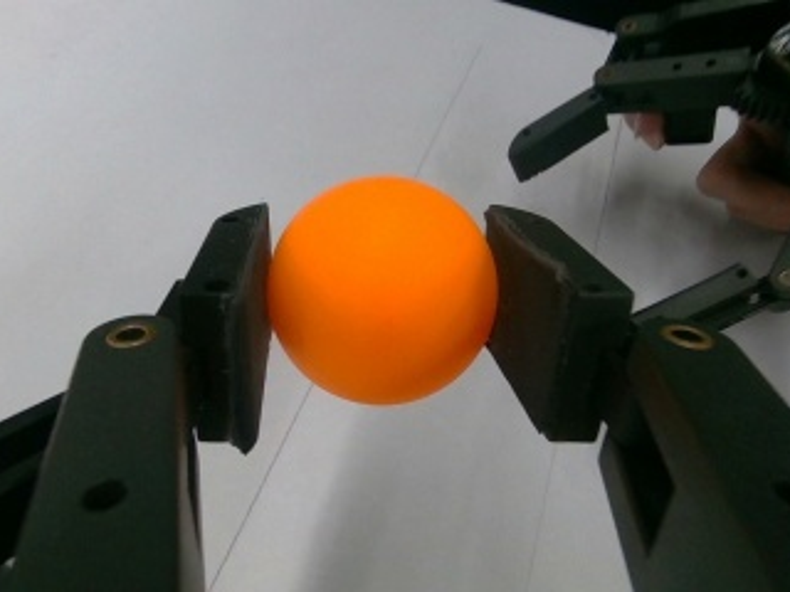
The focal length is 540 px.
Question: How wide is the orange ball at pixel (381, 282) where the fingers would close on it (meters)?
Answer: ~0.038 m.

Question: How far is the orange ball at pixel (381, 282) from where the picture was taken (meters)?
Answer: ~0.078 m.

